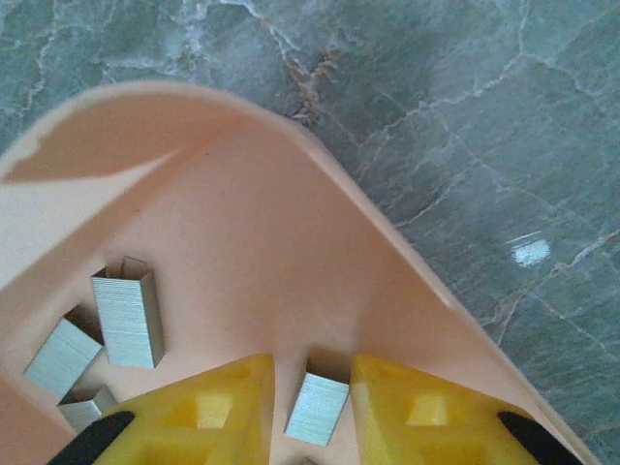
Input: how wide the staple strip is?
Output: approx. 12 mm
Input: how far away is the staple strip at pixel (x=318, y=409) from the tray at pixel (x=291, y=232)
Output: approx. 47 mm
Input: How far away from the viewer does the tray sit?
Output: approx. 86 mm
